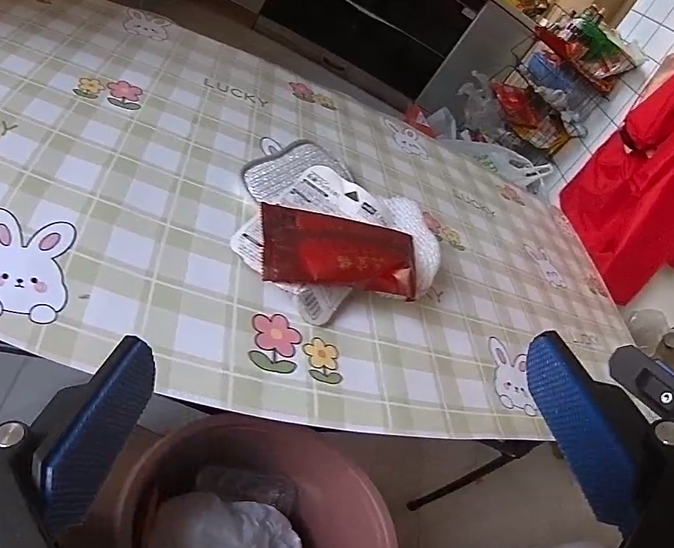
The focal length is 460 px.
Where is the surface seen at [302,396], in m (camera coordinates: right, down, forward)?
(-0.025, 0.090, 0.332)

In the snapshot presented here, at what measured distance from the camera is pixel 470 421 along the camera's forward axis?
0.403m

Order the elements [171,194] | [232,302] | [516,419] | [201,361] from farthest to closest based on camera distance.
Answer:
[516,419] > [171,194] > [232,302] > [201,361]

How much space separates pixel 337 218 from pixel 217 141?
0.549ft

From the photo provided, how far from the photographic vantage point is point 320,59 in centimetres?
209.3

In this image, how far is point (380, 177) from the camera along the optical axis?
61.3cm

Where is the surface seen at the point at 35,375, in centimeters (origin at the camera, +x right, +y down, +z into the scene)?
(-50.2, 19.0, 65.0)

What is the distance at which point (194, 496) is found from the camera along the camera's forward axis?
16.45 inches

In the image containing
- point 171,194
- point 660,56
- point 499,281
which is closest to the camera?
point 171,194

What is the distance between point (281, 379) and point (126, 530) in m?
0.176

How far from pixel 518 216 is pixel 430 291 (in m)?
0.399

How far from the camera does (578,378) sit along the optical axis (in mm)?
91

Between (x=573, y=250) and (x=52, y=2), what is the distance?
1010mm

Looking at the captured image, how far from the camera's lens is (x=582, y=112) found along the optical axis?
1570 mm

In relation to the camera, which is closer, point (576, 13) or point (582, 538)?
point (582, 538)

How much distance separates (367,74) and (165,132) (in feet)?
6.381

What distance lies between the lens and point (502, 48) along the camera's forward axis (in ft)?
6.320

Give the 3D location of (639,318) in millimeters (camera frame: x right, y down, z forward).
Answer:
(837, 154, 1093)

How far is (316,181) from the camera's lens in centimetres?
46.1

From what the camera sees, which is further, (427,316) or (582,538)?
(582,538)

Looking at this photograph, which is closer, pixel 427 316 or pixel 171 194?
pixel 171 194

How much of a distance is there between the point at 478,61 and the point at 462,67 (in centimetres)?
8.5

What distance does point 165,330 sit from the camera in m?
0.306
